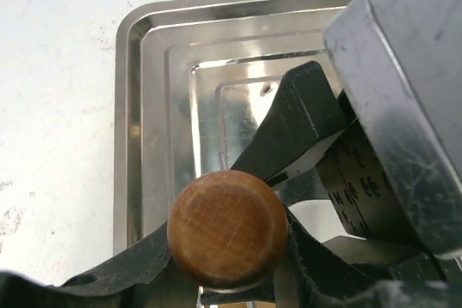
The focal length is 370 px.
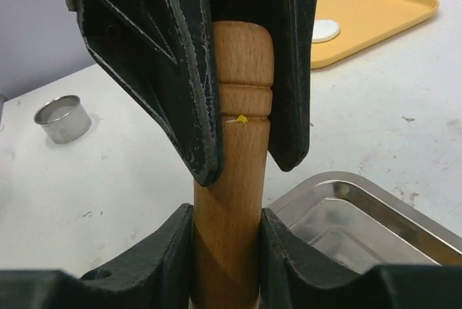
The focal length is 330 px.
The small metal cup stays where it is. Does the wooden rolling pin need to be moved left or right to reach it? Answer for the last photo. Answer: left
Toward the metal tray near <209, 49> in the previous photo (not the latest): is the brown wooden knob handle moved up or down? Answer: up
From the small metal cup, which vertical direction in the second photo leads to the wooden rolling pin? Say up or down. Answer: down
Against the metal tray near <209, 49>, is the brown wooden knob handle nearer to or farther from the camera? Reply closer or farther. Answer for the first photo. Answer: closer
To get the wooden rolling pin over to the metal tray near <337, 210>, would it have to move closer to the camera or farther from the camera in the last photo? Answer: farther
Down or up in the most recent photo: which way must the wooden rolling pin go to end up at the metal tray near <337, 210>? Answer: up
